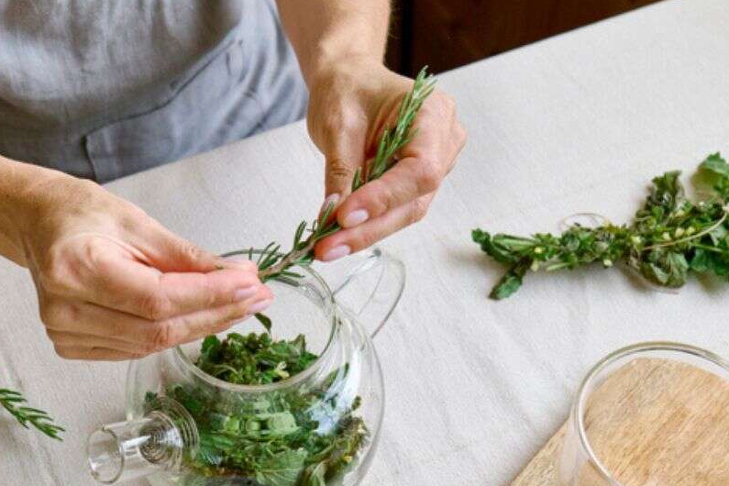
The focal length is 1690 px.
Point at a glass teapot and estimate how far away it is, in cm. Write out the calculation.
Position in the image: (262, 422)
Opposite edges: (104, 481), (403, 288)
Size in pixels = sqrt((403 - 104)^2 + (481 - 288)^2) = 356 px
Actual size ≈ 16.9 cm
Distance = focal length * actual size / size in pixels = 1690 * 16.9 / 356 = 80.2 cm
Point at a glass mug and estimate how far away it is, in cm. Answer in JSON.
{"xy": [657, 459], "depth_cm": 84.4}
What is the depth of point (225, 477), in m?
0.80
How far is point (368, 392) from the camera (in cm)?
82.1
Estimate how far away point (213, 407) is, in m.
0.78
